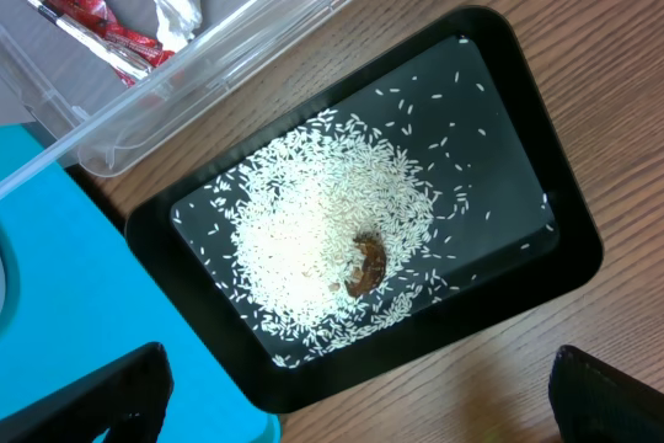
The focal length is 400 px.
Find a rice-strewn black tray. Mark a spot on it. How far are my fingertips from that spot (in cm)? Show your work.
Where the fingertips would meet: at (357, 366), depth ≈ 9.5 cm
Rice-strewn black tray: at (524, 246), depth ≈ 29.2 cm
Forward = object depth - fingertip depth = 29.2 - 9.5 = 19.7 cm
Right of the fingertips ≈ 12.2 cm
Down from the fingertips ≈ -1.5 cm
Total distance = sqrt(forward^2 + right^2 + down^2) = sqrt(19.7^2 + 12.2^2 + (-1.5)^2) = 23.2 cm
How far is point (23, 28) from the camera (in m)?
0.260
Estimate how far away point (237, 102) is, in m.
0.272
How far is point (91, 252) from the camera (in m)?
0.310
